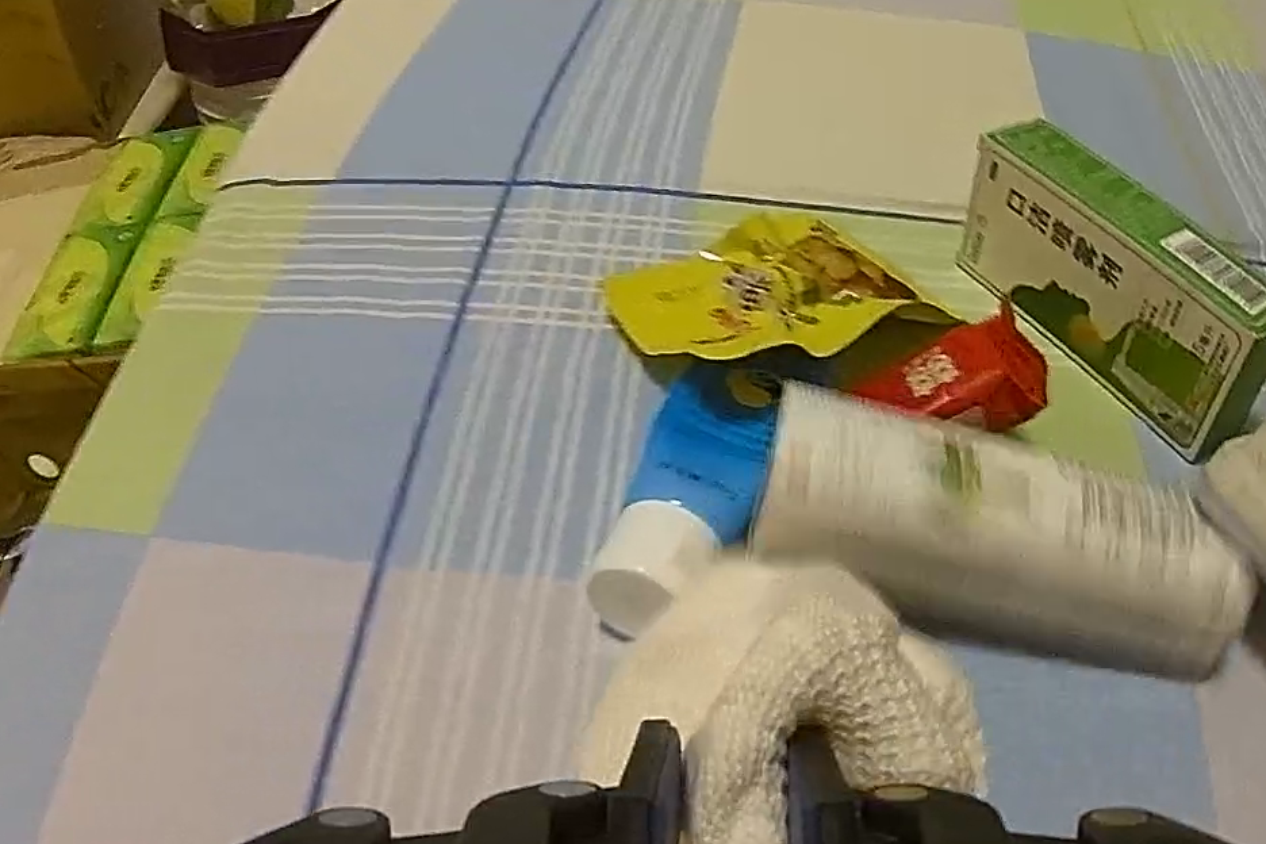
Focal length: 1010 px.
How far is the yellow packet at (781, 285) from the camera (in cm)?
32.9
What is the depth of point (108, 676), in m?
0.23
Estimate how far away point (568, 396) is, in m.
0.30
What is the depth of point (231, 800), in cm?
21.4
